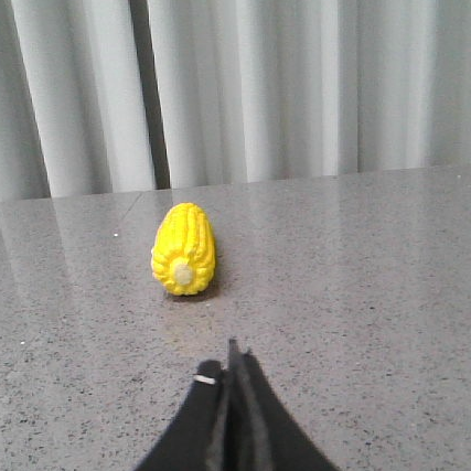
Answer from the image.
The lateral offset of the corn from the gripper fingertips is 0.031 m left.
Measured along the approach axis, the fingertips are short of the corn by 0.283 m.
